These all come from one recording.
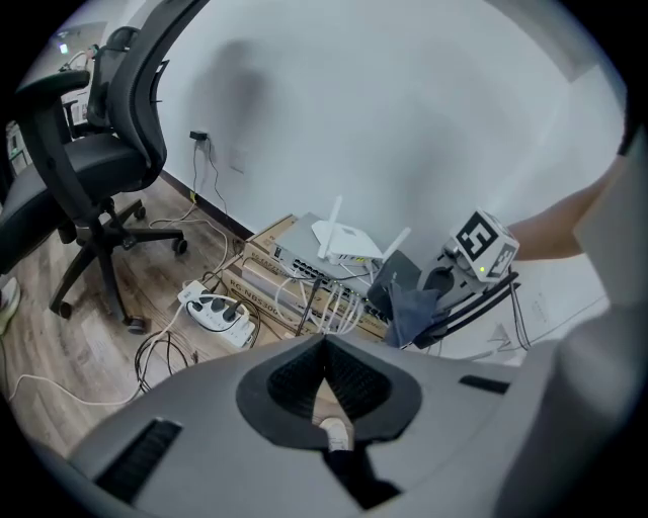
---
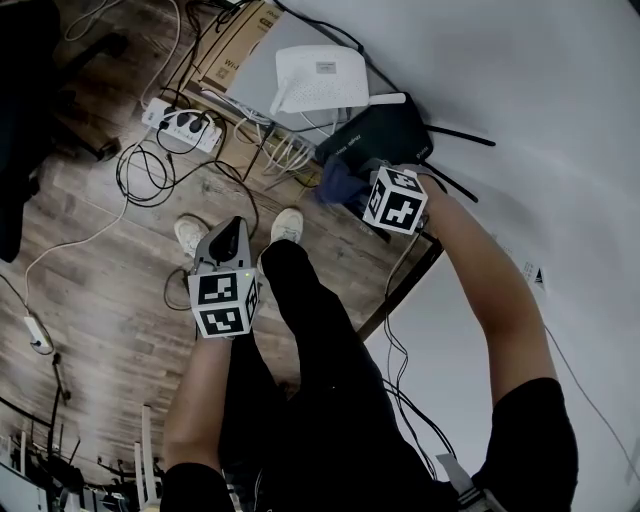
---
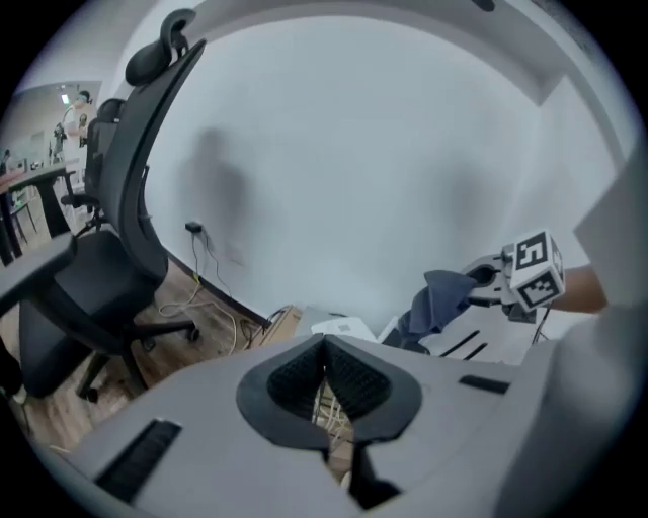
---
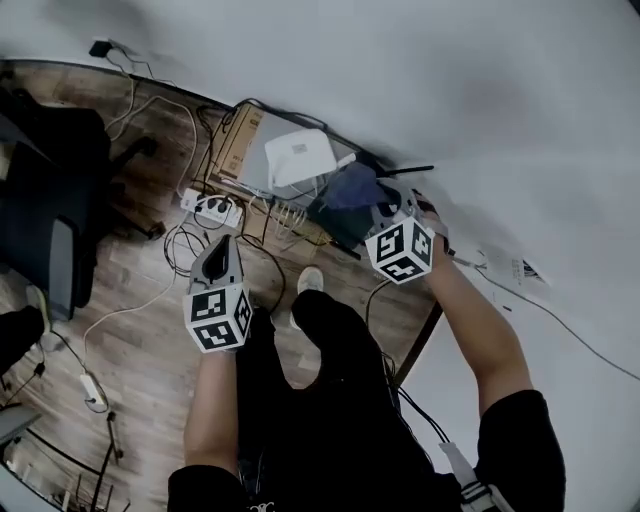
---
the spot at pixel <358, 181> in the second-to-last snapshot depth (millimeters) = 376
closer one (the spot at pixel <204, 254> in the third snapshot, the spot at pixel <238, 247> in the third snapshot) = spot at pixel <238, 247> in the third snapshot
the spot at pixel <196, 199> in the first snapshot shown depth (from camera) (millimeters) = 700
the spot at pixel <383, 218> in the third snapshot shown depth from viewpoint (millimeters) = 396
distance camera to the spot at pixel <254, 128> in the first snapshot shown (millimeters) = 415
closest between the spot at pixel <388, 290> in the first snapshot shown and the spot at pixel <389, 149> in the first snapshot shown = spot at pixel <388, 290> in the first snapshot shown
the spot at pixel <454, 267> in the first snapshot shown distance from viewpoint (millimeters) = 209
